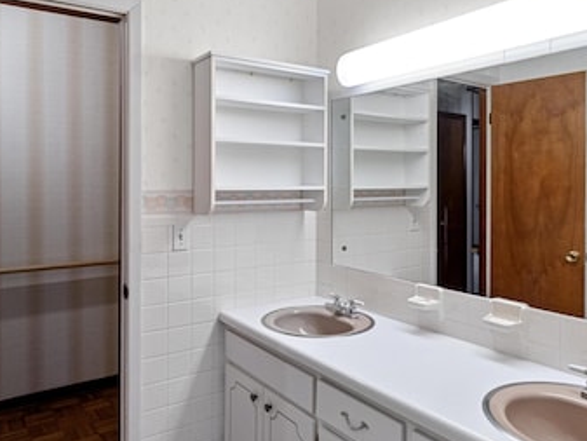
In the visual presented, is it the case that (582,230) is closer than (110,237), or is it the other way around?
(582,230)

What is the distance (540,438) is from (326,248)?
130 centimetres

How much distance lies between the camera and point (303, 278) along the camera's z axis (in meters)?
2.53

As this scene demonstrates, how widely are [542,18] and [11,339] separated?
3054 millimetres

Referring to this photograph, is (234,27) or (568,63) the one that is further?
(234,27)

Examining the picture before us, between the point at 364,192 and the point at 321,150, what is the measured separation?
283mm

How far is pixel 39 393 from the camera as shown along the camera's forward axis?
3.01m

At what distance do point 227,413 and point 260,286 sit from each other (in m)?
0.57

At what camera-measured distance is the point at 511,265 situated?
1.73 m

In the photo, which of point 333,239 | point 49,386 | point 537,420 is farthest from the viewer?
point 49,386

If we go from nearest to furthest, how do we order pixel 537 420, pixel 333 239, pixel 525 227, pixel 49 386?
pixel 537 420 < pixel 525 227 < pixel 333 239 < pixel 49 386

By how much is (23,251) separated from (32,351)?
0.59m

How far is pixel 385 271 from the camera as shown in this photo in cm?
222

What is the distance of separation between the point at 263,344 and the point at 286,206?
0.69 metres

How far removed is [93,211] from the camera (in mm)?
3088

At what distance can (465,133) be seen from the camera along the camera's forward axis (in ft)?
6.16

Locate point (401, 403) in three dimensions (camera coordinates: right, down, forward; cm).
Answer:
(29, 48, 138)

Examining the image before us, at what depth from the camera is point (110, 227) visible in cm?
316

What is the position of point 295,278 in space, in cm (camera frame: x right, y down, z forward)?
(1, 28, 250)

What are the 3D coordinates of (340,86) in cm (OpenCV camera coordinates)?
(23, -66, 238)

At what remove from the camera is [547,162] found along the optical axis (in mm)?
1620

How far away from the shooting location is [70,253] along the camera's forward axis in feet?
9.91
